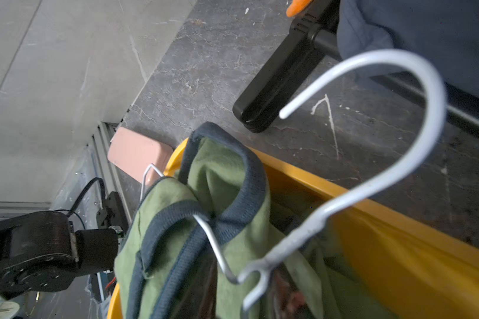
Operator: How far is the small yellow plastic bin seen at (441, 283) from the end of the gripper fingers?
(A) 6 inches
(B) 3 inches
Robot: (A)
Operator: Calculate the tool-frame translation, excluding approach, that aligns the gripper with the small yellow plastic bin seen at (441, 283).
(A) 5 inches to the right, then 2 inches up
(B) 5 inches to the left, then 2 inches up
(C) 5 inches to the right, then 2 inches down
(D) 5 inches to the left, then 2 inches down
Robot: (C)
